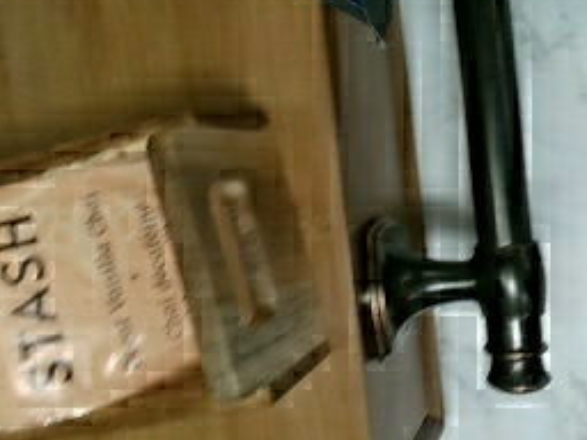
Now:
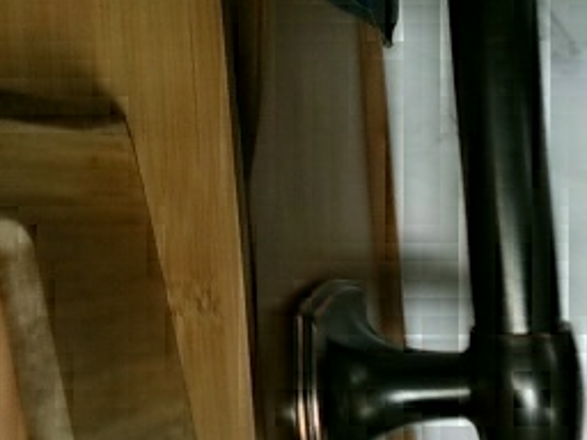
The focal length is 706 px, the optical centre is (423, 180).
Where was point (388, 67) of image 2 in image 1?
[410, 69]
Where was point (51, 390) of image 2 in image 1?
[262, 266]
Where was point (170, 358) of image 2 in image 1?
[304, 257]
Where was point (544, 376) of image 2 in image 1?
[521, 271]
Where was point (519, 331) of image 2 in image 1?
[504, 244]
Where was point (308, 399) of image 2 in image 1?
[377, 288]
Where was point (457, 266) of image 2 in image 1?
[458, 210]
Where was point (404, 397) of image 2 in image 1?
[435, 287]
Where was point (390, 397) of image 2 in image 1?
[427, 288]
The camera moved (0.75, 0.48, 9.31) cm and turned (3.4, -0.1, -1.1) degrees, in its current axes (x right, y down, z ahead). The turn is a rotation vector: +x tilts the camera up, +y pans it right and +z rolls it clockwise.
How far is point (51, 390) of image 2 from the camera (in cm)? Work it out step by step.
Match in image 1: (262, 266)
Lens distortion: small
Corrected for the turn = (262, 266) rotated by (-3.4, 0.1, 1.1) degrees = (260, 306)
Shift in x = 260 − 51 = 209 px
Pixels from centre = 260 − 423 = -163 px
Depth = (focal length × move right − pixels from centre × move ahead) ÷ shift = (706 × 0.75 − (-163) × 9.31) ÷ 209 = (529.5 − (-1517.53)) ÷ 209 = 2047.03 ÷ 209 = 9.8 cm
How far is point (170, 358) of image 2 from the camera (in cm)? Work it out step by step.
Match in image 1: (304, 257)
Lens distortion: small
Corrected for the turn = (304, 257) rotated by (-3.4, 0.1, 1.1) degrees = (302, 297)
Shift in x = 302 − 170 = 132 px
Pixels from centre = 302 − 423 = -121 px
Depth = (focal length × move right − pixels from centre × move ahead) ÷ shift = (706 × 0.75 − (-121) × 9.31) ÷ 132 = (529.5 − (-1126.51)) ÷ 132 = 1656.01 ÷ 132 = 12.5 cm
